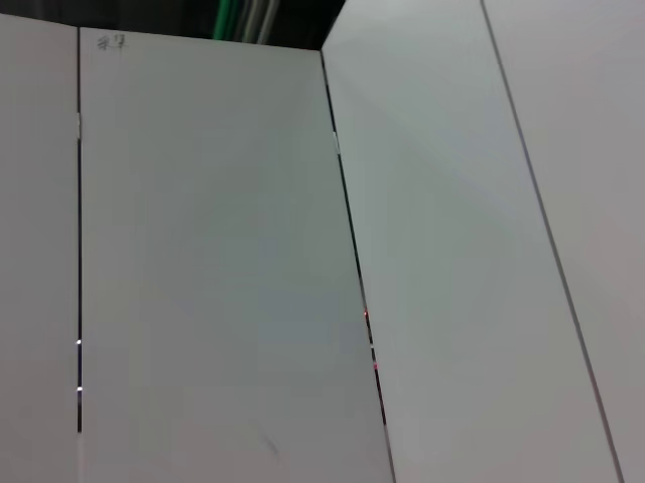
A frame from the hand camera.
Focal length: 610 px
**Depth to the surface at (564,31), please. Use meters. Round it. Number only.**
0.52

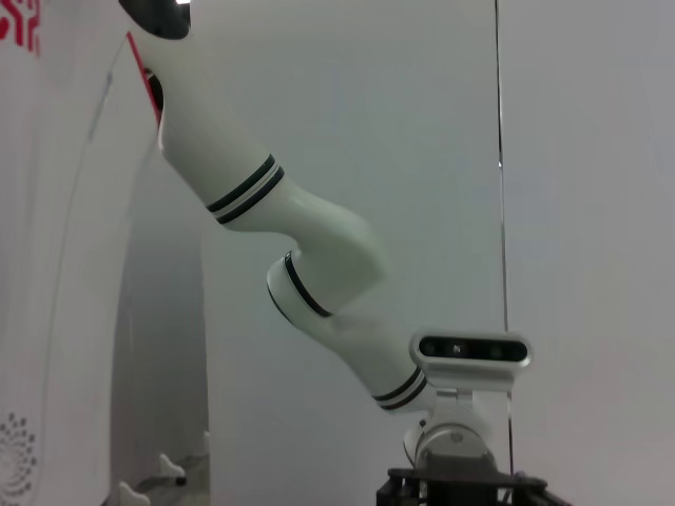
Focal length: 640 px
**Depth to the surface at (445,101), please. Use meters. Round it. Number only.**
0.83

